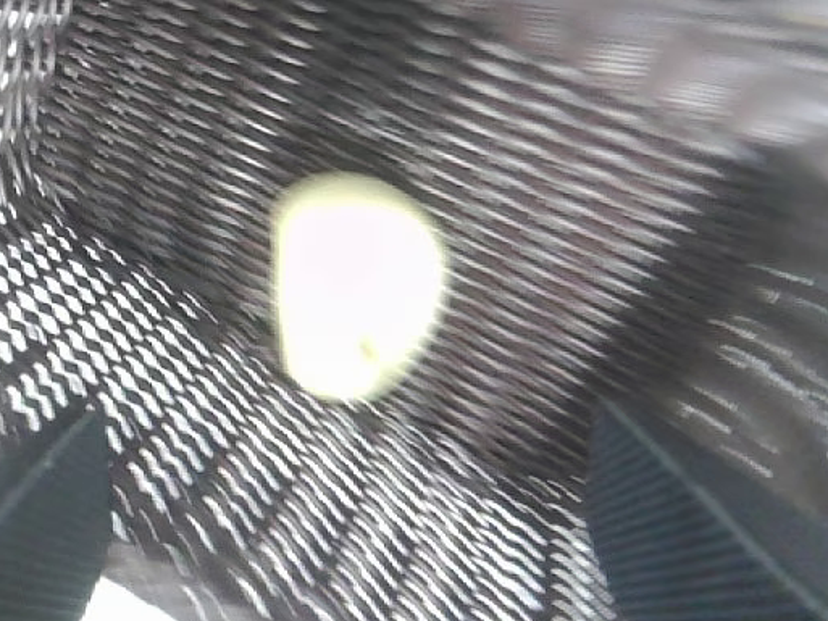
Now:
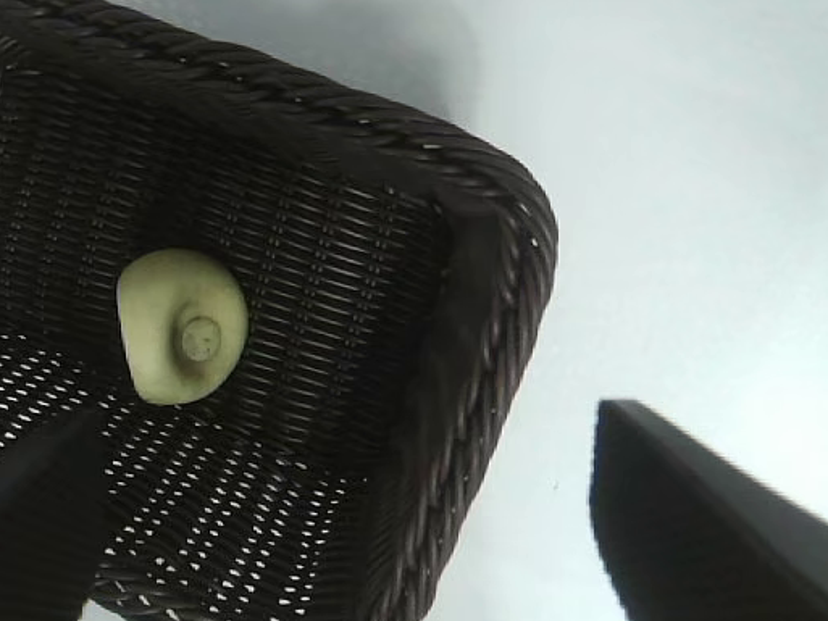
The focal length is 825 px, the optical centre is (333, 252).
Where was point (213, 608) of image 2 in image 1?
out of view
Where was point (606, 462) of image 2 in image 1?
on the gripper
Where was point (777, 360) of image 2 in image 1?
out of view
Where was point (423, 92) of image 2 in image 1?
out of view
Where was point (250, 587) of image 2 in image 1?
out of view
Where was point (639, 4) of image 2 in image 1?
out of view
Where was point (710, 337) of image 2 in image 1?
out of view
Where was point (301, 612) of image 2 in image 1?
out of view
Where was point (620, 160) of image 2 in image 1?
out of view
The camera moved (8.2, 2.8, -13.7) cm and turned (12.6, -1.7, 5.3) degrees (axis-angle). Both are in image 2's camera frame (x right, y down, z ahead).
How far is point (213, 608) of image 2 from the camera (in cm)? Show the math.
Match in image 1: out of view, so can't triangulate
Depth ≈ 28.0 cm
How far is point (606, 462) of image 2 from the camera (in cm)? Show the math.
Match in image 1: it moves with the camera, so can't triangulate
Depth ≈ 11.6 cm
